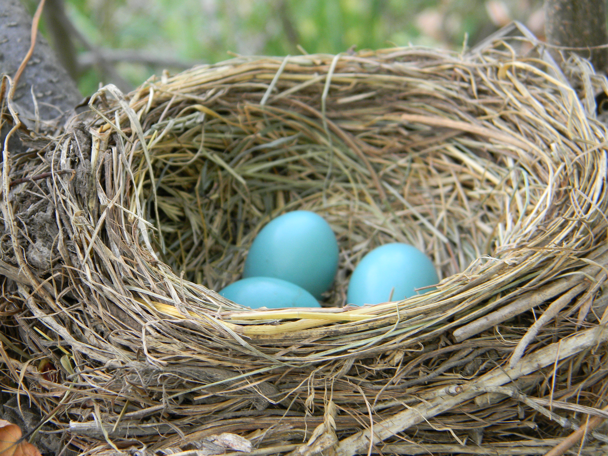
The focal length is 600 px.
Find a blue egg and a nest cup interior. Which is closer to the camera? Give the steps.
Blue egg: at (268, 293), depth ~ 14.3 cm
Nest cup interior: at (325, 173), depth ~ 19.2 cm
Compare the depths: 14.3 < 19.2
Closer to the camera: blue egg
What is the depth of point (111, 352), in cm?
11.8
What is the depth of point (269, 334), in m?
0.117
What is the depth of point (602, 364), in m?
0.120
